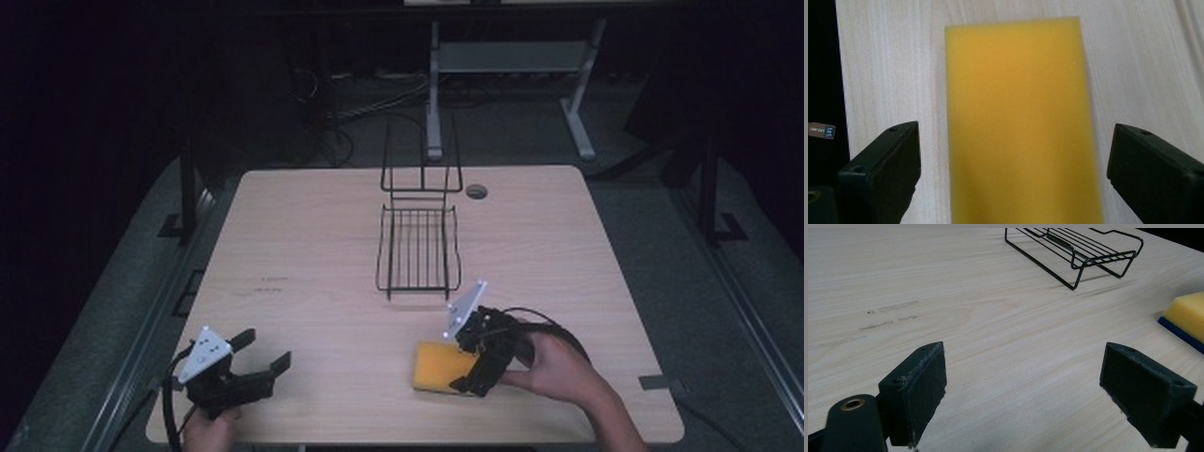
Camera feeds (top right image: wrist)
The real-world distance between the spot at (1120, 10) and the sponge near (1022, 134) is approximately 11.1 centimetres.
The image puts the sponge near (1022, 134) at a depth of 12.4 centimetres.
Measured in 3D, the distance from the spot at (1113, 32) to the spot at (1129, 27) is 1.1 centimetres.
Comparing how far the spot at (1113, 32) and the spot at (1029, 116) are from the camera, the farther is the spot at (1113, 32).
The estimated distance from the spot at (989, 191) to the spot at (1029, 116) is 4.1 centimetres.
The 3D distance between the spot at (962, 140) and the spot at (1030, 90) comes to 4.2 centimetres.
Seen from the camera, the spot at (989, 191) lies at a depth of 11.9 centimetres.
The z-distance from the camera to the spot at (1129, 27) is 16.8 centimetres.
